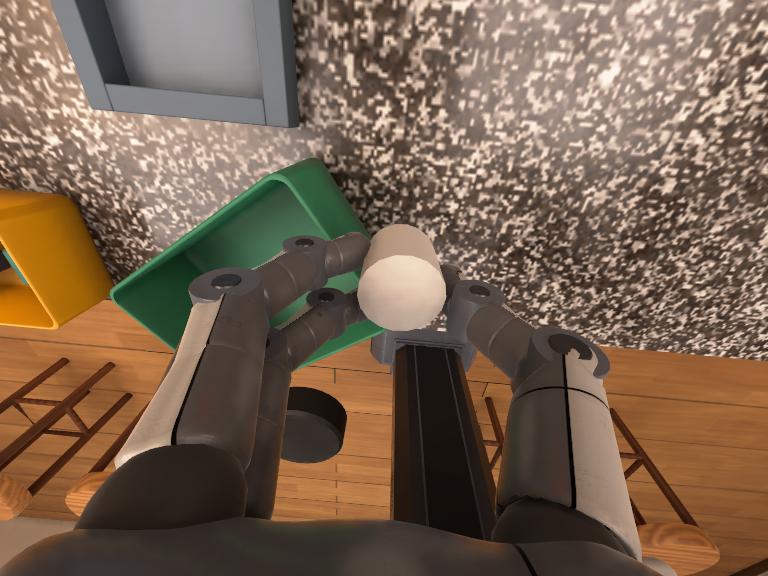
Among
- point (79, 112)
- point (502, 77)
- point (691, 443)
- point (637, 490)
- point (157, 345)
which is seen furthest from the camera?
point (637, 490)

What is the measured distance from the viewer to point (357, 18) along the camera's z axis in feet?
0.566

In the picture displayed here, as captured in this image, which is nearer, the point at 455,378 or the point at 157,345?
the point at 455,378

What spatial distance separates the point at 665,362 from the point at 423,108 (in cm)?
204.4

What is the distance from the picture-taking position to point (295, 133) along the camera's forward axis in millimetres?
206

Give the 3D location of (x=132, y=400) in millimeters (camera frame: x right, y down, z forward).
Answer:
(-1684, 753, 1877)

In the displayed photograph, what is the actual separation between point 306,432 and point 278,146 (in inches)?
36.42

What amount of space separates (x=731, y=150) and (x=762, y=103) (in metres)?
0.028

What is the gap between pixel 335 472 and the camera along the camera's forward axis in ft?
7.345

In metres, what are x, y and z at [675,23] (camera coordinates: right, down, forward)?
(0.174, -0.158, 0.168)

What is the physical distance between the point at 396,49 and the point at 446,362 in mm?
1028

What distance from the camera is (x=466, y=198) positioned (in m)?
0.224

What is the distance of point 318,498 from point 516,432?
3.094 metres

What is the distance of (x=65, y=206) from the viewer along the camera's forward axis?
231mm

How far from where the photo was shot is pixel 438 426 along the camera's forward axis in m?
0.847

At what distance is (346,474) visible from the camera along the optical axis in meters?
2.247

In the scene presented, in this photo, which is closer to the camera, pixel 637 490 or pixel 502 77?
pixel 502 77

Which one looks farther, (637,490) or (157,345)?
(637,490)

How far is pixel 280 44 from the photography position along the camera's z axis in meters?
0.162

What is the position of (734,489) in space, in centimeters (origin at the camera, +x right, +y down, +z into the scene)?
(263.7, 151.6, 210.9)

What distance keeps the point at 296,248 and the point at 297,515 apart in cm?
347.5

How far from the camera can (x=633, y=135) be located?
19.8 cm

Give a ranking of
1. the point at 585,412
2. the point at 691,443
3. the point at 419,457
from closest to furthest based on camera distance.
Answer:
the point at 585,412
the point at 419,457
the point at 691,443
